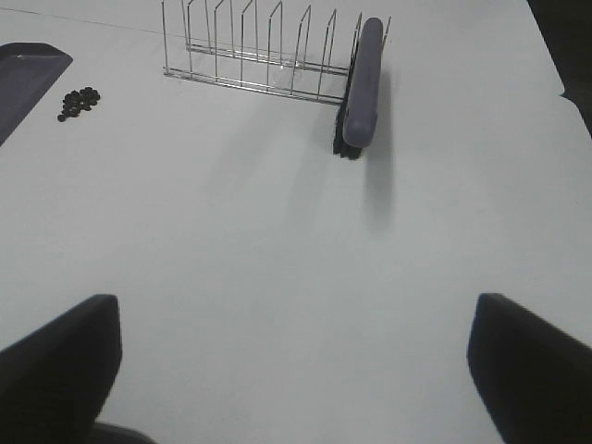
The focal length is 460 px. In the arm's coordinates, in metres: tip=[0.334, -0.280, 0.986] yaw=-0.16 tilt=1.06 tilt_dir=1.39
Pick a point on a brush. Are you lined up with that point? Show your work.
Brush: pixel (361, 83)
Spot straight below the gripper: below the picture
Offset right in the picture ≈ 0.075 m
Offset up in the picture ≈ 0.318 m
Picture right, in the arm's axes = (cos(yaw), sin(yaw)) = (cos(-0.16), sin(-0.16)) = (0.987, -0.159)
Picture up, in the arm's axes = (-sin(yaw), cos(yaw)) = (0.159, 0.987)
Move = offset right * picture right + offset up * picture up = 0.075 * (0.987, -0.159) + 0.318 * (0.159, 0.987) = (0.125, 0.302) m
Goal = tip + move = (0.334, -0.280) + (0.125, 0.302) = (0.459, 0.022) m
Length of the move = sqrt(0.125^2 + 0.302^2) = 0.327 m
Lined up (within 0.02 m)? 0.327 >= 0.02, so no
